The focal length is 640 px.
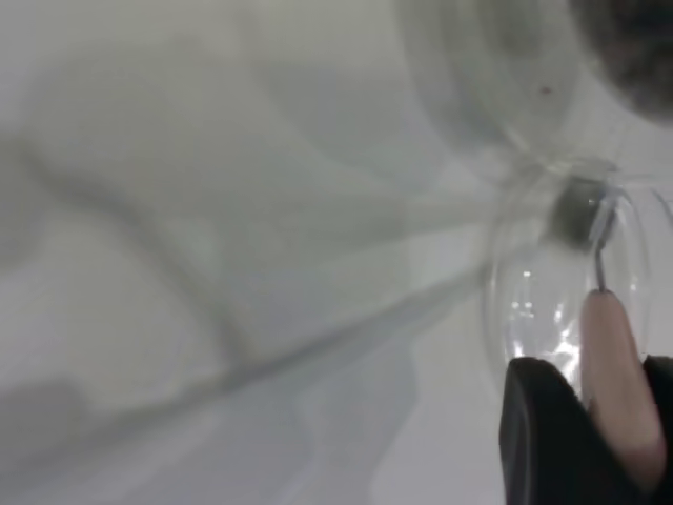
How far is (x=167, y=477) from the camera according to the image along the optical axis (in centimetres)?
12.0

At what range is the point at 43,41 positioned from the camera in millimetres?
105

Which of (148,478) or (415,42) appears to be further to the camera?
(415,42)

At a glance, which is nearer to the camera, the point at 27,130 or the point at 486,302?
the point at 27,130

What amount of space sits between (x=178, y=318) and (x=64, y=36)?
0.052 metres

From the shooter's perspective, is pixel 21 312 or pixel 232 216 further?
pixel 232 216

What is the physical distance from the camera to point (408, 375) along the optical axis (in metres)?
0.164

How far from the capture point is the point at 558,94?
0.215m

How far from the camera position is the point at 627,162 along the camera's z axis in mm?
250

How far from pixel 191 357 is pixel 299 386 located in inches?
1.08

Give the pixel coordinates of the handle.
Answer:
[615,357]

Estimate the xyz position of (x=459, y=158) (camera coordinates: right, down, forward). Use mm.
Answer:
(32, -28, 178)

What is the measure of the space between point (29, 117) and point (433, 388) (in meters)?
0.115

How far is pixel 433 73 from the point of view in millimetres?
171

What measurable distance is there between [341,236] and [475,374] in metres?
0.064

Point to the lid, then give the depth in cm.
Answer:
(526, 315), 20.1 cm

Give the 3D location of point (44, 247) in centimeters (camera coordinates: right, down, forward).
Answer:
(-4.8, -0.2, 10.5)

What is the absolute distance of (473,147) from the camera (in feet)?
0.602

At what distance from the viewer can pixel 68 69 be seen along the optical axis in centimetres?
10.8
